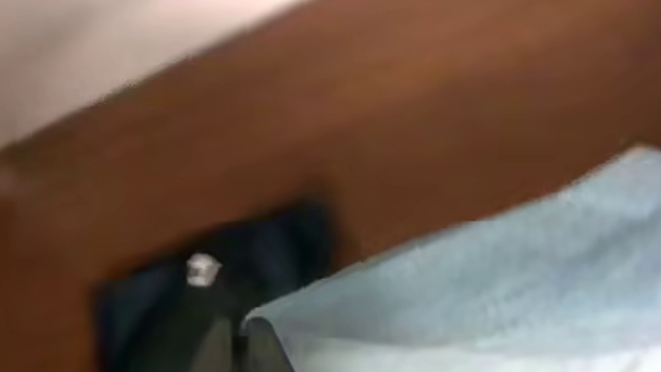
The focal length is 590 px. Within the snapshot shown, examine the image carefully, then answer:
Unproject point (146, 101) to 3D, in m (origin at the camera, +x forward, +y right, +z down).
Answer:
(0.657, -0.216, -0.099)

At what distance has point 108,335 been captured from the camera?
55.2 centimetres

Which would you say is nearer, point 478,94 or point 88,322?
point 478,94

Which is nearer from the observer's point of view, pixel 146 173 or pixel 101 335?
pixel 101 335

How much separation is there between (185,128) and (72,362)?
0.28 meters

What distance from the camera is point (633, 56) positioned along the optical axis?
0.48 m

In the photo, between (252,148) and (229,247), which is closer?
(229,247)

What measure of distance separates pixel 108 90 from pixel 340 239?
1.144 feet

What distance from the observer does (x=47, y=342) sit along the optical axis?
63.5 cm

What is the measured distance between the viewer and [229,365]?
3.00 inches

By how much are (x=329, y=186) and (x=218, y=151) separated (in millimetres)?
132

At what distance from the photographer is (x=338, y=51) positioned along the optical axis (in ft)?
1.90

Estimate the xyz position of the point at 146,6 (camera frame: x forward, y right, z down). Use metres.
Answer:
(0.552, -0.184, -0.179)

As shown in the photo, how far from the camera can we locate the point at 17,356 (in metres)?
0.65

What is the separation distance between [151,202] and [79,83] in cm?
17.0

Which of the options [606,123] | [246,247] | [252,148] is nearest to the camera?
[606,123]

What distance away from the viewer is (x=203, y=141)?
61.5cm

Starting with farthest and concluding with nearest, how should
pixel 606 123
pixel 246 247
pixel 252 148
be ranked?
pixel 252 148, pixel 246 247, pixel 606 123

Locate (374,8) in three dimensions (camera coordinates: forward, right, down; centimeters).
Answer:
(57.4, 4.2, -17.6)

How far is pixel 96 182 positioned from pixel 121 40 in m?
0.17

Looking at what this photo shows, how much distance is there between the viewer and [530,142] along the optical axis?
1.638 ft

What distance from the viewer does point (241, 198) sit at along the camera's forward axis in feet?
1.92

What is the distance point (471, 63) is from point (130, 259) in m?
0.40
